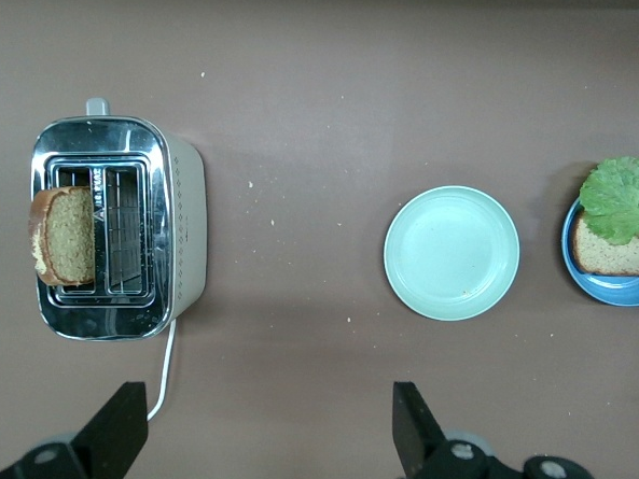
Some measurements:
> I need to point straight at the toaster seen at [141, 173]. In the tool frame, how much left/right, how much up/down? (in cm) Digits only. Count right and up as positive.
(-15.7, 10.0)
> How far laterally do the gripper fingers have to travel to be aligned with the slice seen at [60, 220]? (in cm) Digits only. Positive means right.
-23.2
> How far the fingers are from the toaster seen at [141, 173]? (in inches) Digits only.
13.6
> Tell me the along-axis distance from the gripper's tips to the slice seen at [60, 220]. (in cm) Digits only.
26.5
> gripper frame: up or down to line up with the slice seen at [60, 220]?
up
